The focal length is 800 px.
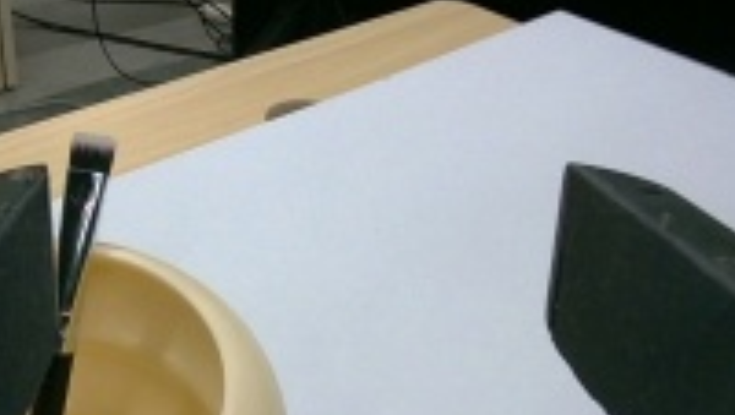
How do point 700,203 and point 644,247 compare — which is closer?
point 644,247

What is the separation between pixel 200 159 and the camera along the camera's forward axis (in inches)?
15.05

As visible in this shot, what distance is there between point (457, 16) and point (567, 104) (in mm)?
175

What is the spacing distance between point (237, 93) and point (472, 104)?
0.141m

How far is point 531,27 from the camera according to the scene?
0.576m

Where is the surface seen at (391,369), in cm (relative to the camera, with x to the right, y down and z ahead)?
(0.7, 5.7, 29.3)

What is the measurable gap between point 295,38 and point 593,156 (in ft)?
3.636

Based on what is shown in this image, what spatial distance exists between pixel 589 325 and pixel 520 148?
347mm

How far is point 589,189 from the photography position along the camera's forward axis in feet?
0.328

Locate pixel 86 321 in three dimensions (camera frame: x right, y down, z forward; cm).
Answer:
(-6.8, 2.8, 18.6)

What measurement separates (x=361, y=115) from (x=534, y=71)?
5.32 inches

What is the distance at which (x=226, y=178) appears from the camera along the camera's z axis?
37.2 centimetres

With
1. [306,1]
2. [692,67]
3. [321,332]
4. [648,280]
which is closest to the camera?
[648,280]

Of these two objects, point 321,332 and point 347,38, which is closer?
point 321,332

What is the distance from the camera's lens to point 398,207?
0.378 meters

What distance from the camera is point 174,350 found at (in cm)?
17.9

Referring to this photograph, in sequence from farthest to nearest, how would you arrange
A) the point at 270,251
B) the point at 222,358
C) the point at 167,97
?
the point at 167,97 → the point at 270,251 → the point at 222,358

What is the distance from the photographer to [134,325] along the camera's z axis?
0.183 meters

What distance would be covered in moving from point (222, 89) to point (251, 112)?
0.102ft

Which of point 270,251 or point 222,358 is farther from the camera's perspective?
point 270,251

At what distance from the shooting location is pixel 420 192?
1.281 ft

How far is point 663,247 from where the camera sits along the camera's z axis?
0.087m

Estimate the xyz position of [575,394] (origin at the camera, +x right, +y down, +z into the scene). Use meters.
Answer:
(0.072, 0.066, 0.300)
